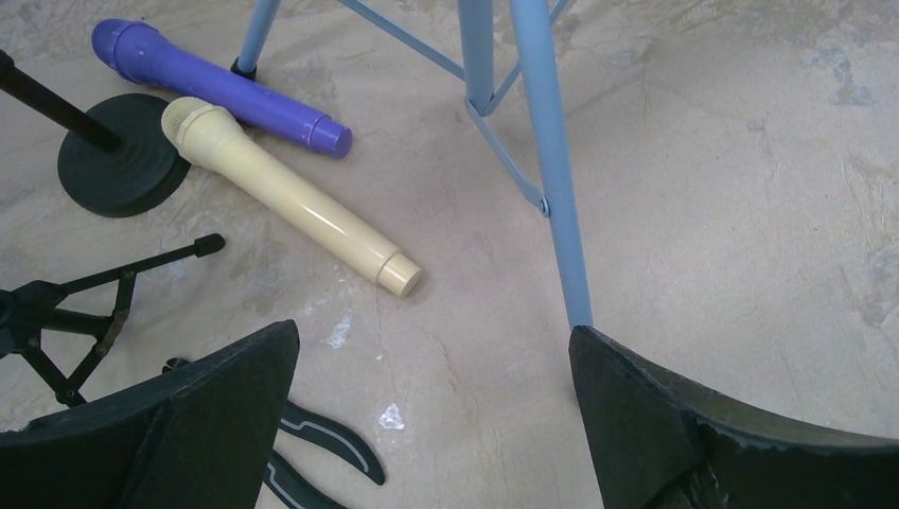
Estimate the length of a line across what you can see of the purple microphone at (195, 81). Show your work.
Physical span: about 23.2 cm
Opposite edges: (93, 30), (343, 155)
Apparent span = sqrt((343 - 93)^2 + (155 - 30)^2) = 280 px
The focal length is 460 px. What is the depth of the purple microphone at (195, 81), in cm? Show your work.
Distance = focal length * physical span / apparent span = 460 * 23.2 / 280 = 38.1 cm
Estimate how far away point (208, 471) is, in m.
0.093
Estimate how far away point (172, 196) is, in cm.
37.3
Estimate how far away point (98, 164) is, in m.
0.365
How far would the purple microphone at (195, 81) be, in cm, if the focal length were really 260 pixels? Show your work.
Distance = focal length * physical span / apparent span = 260 * 23.2 / 280 = 21.5 cm
